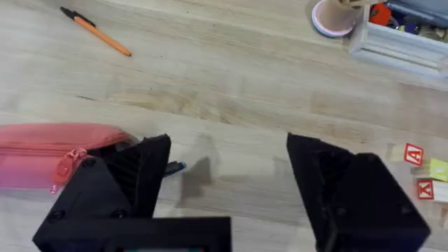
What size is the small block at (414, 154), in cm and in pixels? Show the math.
Real span ~ 2.8 cm
Opposite edges: (404, 151), (422, 157)
Span in the image = sqrt((422 - 404)**2 + (157 - 151)**2) = 19 px
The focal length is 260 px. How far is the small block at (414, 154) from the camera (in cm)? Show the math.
Distance from the camera = focal length * real span / span in the image = 260 * 2.8 / 19 = 38.3 cm
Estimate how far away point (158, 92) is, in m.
0.417
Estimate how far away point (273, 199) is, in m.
0.389
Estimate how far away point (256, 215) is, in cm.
38.0
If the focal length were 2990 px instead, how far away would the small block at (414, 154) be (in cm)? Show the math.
Distance from the camera = focal length * real span / span in the image = 2990 * 2.8 / 19 = 440.6 cm
